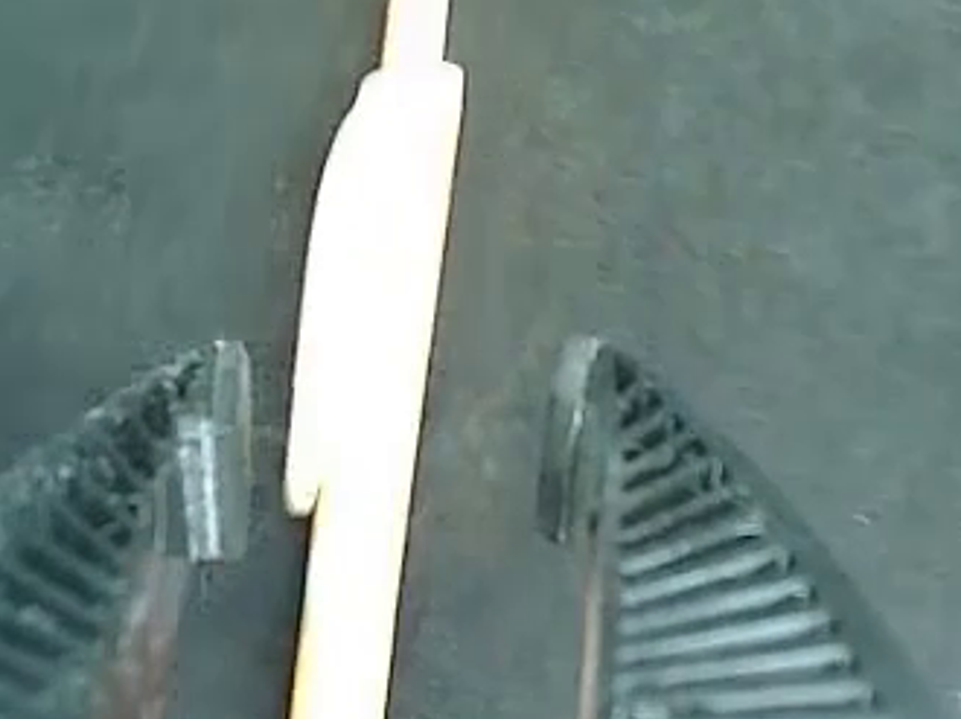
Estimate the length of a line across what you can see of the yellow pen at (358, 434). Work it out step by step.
Real size: about 1.6 cm
Endpoints: (289, 425), (419, 442)
Apparent size = sqrt((419 - 289)^2 + (442 - 425)^2) = 131 px
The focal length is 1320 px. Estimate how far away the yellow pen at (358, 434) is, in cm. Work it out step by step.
Distance from the camera = focal length * real size / apparent size = 1320 * 1.6 / 131 = 16.1 cm
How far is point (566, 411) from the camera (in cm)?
12.3
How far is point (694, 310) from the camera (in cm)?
17.4
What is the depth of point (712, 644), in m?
0.091
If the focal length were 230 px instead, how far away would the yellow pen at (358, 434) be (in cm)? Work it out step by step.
Distance from the camera = focal length * real size / apparent size = 230 * 1.6 / 131 = 2.8 cm
